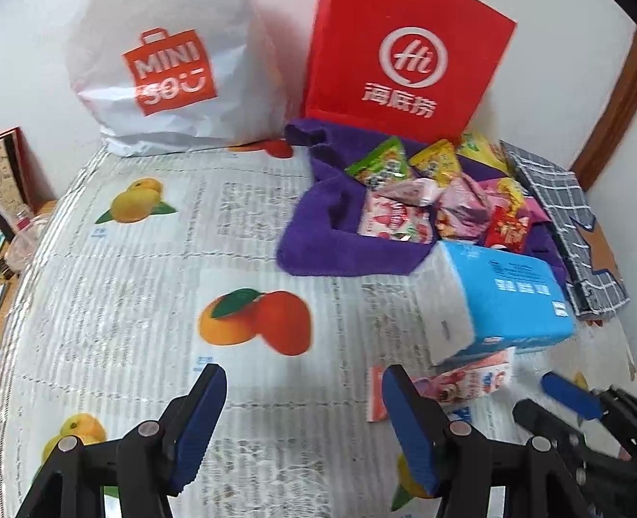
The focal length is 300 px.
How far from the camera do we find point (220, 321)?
0.656 feet

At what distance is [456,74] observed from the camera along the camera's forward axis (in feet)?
0.977

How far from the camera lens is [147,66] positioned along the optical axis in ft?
0.731

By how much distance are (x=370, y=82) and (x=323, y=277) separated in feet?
0.835

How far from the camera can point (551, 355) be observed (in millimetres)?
245

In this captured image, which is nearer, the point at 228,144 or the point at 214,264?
the point at 214,264

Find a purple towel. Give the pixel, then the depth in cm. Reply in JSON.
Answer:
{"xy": [324, 228], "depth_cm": 22.5}

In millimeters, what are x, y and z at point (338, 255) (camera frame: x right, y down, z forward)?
(16, -3, 233)

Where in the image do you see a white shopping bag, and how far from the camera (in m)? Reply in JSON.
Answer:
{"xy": [174, 64], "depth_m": 0.230}

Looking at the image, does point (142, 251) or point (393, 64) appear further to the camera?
point (393, 64)

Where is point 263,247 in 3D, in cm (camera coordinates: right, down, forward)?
(-4.7, -1.0, 25.0)

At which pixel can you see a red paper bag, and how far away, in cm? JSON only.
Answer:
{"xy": [406, 49], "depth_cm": 28.0}

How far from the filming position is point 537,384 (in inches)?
8.60

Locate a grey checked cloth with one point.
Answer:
(561, 219)

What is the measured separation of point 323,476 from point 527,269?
0.238m

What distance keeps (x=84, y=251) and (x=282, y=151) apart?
9.87 inches

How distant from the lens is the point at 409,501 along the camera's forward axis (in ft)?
0.459

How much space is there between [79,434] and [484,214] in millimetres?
359

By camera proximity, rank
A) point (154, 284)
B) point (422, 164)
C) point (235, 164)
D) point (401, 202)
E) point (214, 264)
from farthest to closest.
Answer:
1. point (422, 164)
2. point (235, 164)
3. point (401, 202)
4. point (214, 264)
5. point (154, 284)

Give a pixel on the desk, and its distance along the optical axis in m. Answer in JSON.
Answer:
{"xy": [125, 296], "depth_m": 0.194}

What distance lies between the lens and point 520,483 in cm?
5.0

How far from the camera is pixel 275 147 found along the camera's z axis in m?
0.354
